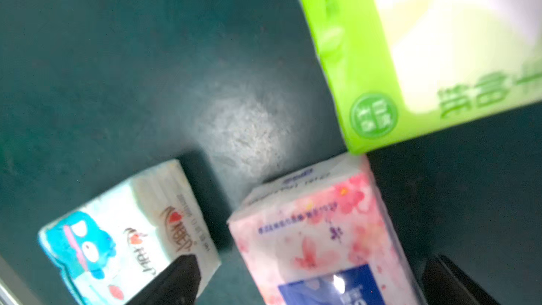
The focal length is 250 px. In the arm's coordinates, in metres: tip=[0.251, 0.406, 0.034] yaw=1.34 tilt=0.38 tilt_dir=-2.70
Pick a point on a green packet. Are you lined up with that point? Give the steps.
Green packet: pixel (469, 17)
Where the gripper would land: (314, 276)
Offset right in the picture: about 0.039 m
Offset up in the picture: about 0.082 m
Picture right, in the arm's axes = (cos(yaw), sin(yaw)) = (cos(1.34), sin(1.34)) = (0.229, 0.973)
Picture up, in the arm's axes = (-sin(yaw), cos(yaw)) = (-0.973, 0.229)
Move = offset right * picture right + offset up * picture up = 0.039 * (0.229, 0.973) + 0.082 * (-0.973, 0.229) = (-0.071, 0.057) m
Target = tip + move = (0.251, 0.406) + (-0.071, 0.057) = (0.180, 0.463) m
Distance to move = sqrt((-0.071)^2 + 0.057^2) = 0.091 m
Lined up (within 0.02 m)? 0.091 >= 0.02, so no
